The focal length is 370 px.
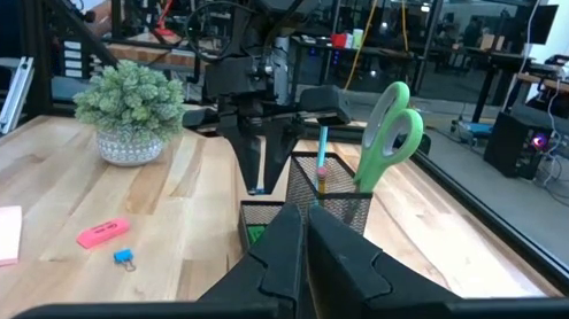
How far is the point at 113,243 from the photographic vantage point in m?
0.373

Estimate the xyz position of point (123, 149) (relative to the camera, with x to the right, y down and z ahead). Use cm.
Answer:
(-22.2, -1.4, 50.9)

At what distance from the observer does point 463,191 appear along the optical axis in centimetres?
59.7

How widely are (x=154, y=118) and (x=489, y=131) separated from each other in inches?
161.47

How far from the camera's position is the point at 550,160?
10.450 feet

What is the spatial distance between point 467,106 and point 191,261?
4.779m

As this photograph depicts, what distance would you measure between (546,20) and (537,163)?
1.356 meters

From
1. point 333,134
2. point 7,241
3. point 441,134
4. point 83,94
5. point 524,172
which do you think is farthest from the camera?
point 441,134

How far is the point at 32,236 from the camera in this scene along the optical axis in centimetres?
36.3

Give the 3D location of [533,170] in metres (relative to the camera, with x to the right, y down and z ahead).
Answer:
(2.111, 0.092, 3.190)

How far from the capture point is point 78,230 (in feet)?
1.260

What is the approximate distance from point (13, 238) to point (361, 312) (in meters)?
0.400

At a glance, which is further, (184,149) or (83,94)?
(184,149)

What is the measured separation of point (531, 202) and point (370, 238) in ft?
9.545

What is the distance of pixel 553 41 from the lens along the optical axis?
3675 millimetres

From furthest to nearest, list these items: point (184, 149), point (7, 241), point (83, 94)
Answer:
point (184, 149), point (83, 94), point (7, 241)

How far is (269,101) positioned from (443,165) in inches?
125.99

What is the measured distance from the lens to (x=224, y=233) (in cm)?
42.0

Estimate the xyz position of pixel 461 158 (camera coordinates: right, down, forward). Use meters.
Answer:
(1.641, -0.007, 3.494)

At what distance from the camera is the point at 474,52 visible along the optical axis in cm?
368.9

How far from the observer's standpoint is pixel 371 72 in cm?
443.6

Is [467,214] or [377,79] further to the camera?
[377,79]

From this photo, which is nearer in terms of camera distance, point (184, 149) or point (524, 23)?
point (184, 149)
